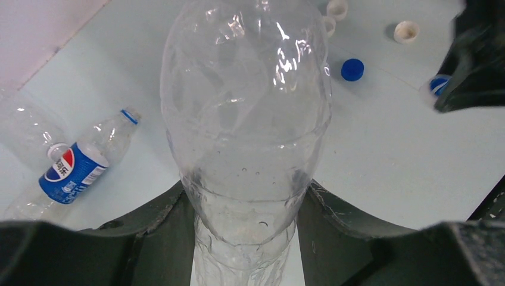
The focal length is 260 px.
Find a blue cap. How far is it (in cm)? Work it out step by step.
Pixel: (353, 67)
Edge pixels: (341, 70), (363, 70)
Apparent size = 363 - 341 = 22 px
Actual size ~ 2.9 cm
Distance = focal length * actual size / apparent size = 260 * 2.9 / 22 = 34.3 cm
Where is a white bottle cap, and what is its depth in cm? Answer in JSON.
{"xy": [407, 29], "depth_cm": 36.1}
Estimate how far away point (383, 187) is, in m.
0.314
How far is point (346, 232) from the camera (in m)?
0.069
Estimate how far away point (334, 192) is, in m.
0.325
